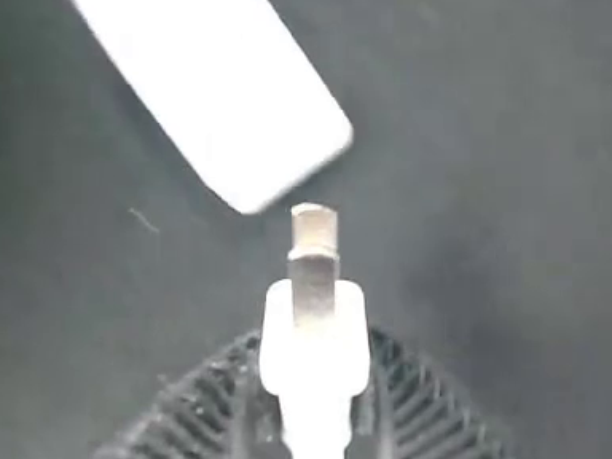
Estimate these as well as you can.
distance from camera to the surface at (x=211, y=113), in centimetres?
15 centimetres
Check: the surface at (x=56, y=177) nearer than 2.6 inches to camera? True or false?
false
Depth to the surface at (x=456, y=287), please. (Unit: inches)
7 inches
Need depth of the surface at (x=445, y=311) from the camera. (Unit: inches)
7 inches
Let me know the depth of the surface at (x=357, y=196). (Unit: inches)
7 inches
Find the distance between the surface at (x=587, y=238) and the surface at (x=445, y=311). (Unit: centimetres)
4 centimetres
